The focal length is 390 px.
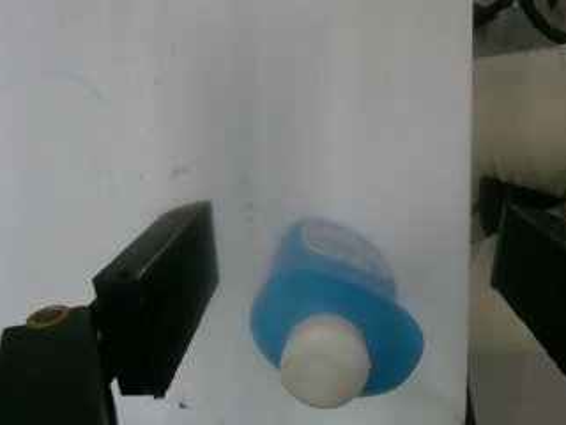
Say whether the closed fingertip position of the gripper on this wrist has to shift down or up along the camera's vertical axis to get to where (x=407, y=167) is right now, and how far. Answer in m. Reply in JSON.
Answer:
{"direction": "up", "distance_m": 0.044}

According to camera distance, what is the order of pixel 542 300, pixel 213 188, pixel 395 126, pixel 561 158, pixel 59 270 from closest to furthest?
pixel 542 300 → pixel 395 126 → pixel 213 188 → pixel 59 270 → pixel 561 158

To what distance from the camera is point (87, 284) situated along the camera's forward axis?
0.353m

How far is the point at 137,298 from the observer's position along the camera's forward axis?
0.235ft

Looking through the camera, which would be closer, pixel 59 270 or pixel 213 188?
pixel 213 188

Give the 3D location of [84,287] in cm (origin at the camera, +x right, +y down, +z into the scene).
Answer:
(-17.5, 6.6, 35.4)

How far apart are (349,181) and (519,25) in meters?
0.858

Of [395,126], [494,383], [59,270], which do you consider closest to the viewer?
[395,126]

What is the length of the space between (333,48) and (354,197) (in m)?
0.120

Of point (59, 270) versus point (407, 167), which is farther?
point (59, 270)

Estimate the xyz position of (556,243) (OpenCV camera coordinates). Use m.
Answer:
(0.058, 0.007, 0.077)

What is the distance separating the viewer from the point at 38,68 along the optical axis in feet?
1.088

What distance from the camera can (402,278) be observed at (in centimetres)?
31.9

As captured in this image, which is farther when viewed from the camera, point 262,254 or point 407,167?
point 262,254

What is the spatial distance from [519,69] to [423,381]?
34.5 cm

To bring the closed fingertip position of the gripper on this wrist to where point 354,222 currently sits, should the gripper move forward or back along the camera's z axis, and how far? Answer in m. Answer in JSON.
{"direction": "forward", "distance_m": 0.206}

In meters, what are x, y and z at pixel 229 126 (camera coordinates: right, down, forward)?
(-0.043, -0.070, 0.319)

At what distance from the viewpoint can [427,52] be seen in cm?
29.3

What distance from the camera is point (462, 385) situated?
32.6 centimetres

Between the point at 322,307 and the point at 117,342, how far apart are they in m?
0.095

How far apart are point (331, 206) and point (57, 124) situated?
0.239 meters

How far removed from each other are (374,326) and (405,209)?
17.2 centimetres

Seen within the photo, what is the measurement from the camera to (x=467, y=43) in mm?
289

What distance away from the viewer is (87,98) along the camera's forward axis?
330 millimetres

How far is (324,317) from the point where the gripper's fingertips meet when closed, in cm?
5.0

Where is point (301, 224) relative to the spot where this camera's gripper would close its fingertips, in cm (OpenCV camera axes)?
(-0.4, 0.2, 20.1)

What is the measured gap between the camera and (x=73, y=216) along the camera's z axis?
34.6cm
